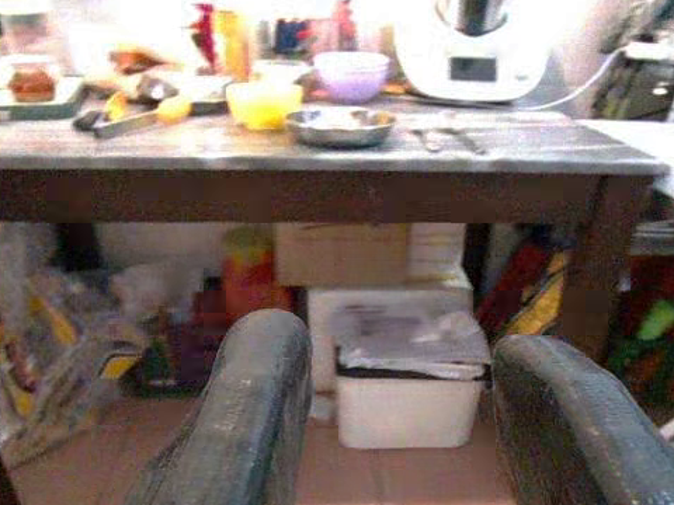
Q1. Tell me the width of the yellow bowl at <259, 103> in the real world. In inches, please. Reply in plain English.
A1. The yellow bowl at <259, 103>: about 2.6 inches.

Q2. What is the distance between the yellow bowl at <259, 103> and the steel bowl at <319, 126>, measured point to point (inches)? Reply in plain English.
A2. About 4.7 inches apart.

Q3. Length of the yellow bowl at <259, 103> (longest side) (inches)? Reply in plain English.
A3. It's about 3.7 inches long.

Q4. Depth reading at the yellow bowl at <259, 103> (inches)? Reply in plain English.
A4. Approximately 30.2 inches.

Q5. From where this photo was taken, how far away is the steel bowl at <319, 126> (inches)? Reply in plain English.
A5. I'd estimate 27.7 inches.

